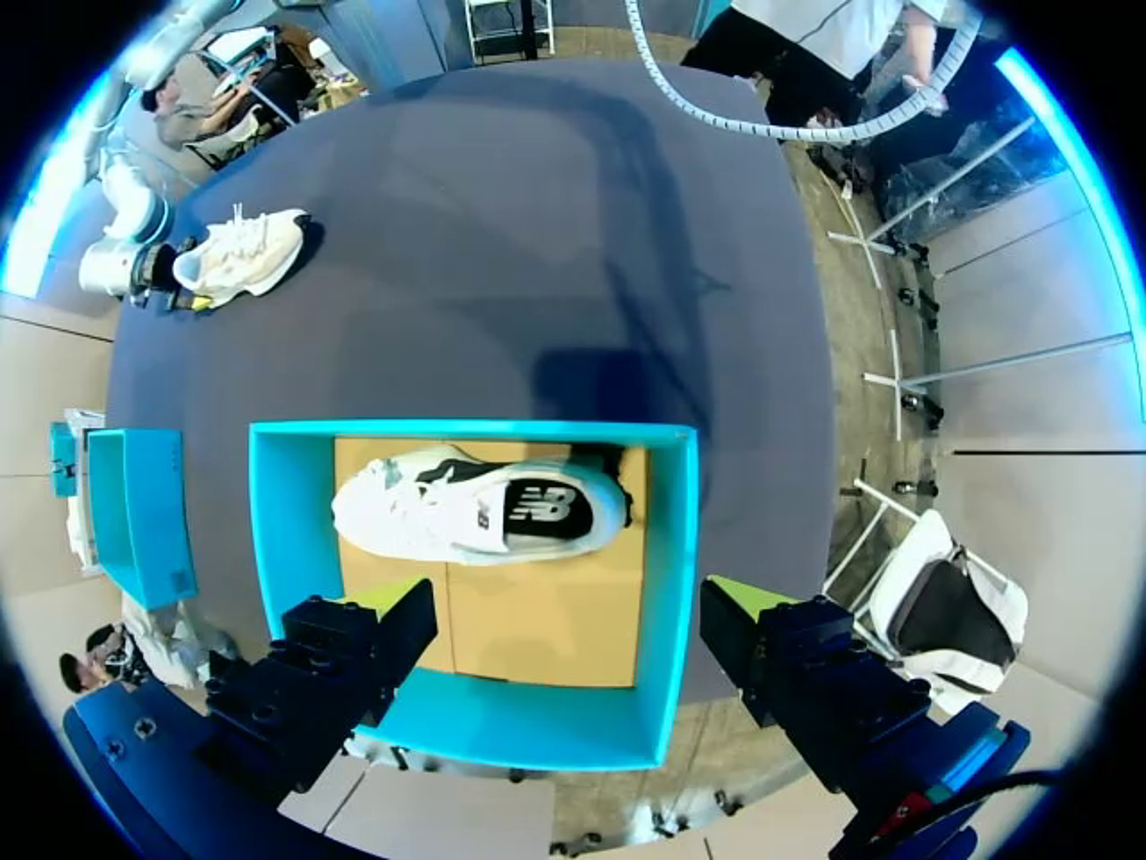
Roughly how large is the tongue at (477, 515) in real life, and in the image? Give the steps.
Actual span: about 4.3 cm
Edges: (477, 495), (479, 551)
Span in the image = sqrt((479 - 477)^2 + (551 - 495)^2) = 56 px
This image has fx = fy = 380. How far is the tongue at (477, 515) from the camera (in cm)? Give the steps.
Distance = focal length * actual span / span in the image = 380 * 4.3 / 56 = 29.2 cm
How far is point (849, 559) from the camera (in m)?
1.11
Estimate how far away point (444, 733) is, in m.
0.27
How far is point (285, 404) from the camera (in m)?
0.40
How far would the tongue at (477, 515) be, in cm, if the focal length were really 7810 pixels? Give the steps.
Distance = focal length * actual span / span in the image = 7810 * 4.3 / 56 = 599.7 cm
